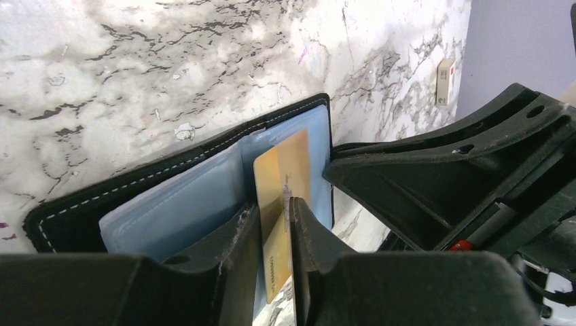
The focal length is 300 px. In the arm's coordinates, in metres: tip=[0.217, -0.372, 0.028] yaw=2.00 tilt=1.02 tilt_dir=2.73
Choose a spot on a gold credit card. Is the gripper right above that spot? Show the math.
Gold credit card: pixel (282, 161)
Spot straight below the gripper: (271, 202)
Error right in the image ≈ 0.009 m
Error up in the image ≈ 0.019 m
Image right, in the arm's axes = (cos(yaw), sin(yaw)) = (cos(2.00), sin(2.00)) = (-0.416, 0.909)
Image up, in the arm's axes = (-sin(yaw), cos(yaw)) = (-0.909, -0.416)
Move = error right * image right + error up * image up = 0.009 * (-0.416, 0.909) + 0.019 * (-0.909, -0.416) = (-0.021, 0.000) m
Target = tip + move = (0.217, -0.372) + (-0.021, 0.000) = (0.196, -0.372) m
Distance to move = sqrt((-0.021)^2 + 0.000^2) = 0.021 m
Lined up (within 0.02 m)? 0.021 >= 0.02, so no
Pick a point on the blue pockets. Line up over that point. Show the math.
Blue pockets: pixel (178, 204)
Spot straight below the gripper: (271, 202)
Error right in the image ≈ -0.047 m
Error up in the image ≈ 0.013 m
Image right, in the arm's axes = (cos(yaw), sin(yaw)) = (cos(2.00), sin(2.00)) = (-0.416, 0.909)
Image up, in the arm's axes = (-sin(yaw), cos(yaw)) = (-0.909, -0.416)
Move = error right * image right + error up * image up = -0.047 * (-0.416, 0.909) + 0.013 * (-0.909, -0.416) = (0.008, -0.048) m
Target = tip + move = (0.217, -0.372) + (0.008, -0.048) = (0.225, -0.420) m
Distance to move = sqrt(0.008^2 + (-0.048)^2) = 0.049 m
Lined up to begin with (within 0.02 m)? 0.049 >= 0.02, so no
